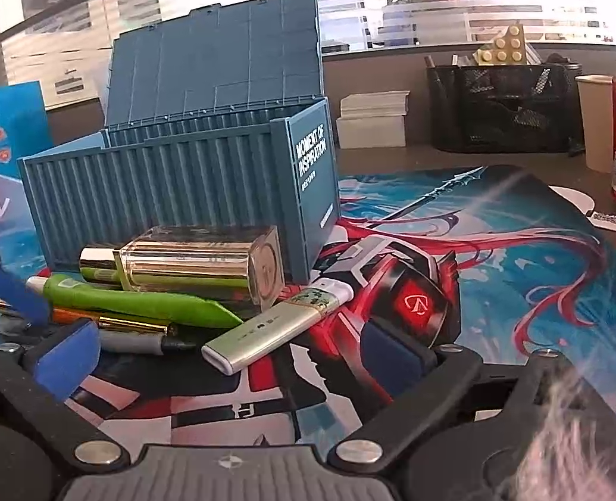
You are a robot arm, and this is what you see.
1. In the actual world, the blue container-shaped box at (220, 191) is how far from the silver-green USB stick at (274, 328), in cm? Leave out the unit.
9.0
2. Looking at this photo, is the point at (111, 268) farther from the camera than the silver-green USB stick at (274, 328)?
Yes
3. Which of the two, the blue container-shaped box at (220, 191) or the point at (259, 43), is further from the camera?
point at (259, 43)
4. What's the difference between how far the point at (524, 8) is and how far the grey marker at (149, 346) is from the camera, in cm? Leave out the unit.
31.5
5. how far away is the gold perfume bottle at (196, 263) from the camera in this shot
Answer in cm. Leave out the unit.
22.8
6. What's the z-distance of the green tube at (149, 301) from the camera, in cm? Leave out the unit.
21.6
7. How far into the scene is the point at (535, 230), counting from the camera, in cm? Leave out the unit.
28.7
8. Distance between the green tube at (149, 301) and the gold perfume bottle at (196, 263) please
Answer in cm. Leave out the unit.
3.2
